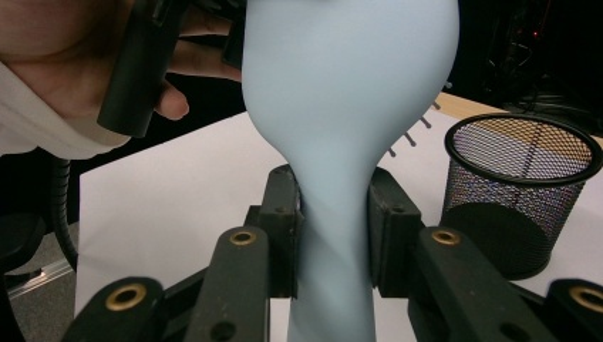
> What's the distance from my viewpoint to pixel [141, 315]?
around 51mm
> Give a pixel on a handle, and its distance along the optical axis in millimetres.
[334, 271], 85mm
